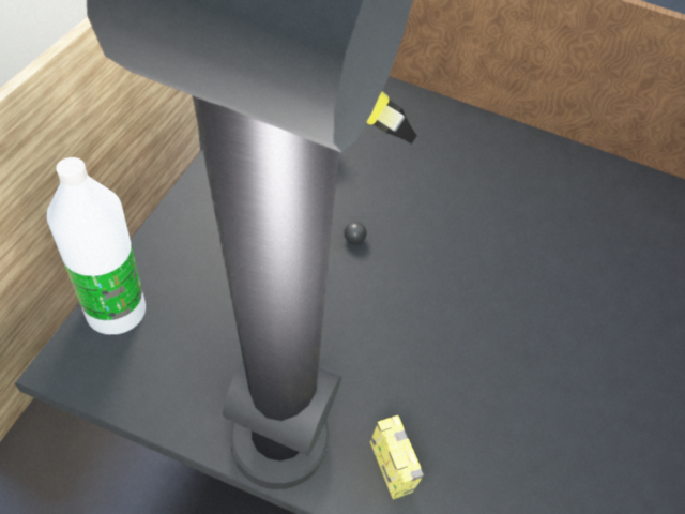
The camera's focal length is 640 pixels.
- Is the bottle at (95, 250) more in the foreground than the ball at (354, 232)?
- Yes.
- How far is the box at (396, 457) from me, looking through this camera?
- 82.2 cm.
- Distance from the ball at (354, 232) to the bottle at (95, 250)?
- 43.9 cm.
